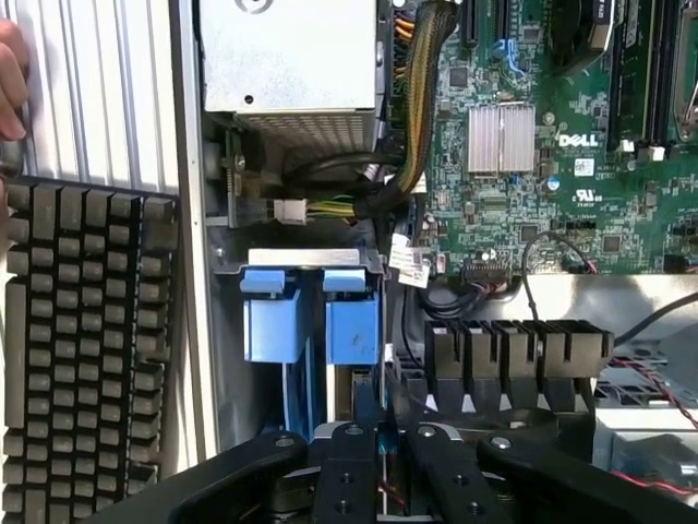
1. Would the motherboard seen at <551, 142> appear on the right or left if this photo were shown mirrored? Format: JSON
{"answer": "left"}
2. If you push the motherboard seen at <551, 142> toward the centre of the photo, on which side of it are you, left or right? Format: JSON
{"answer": "right"}
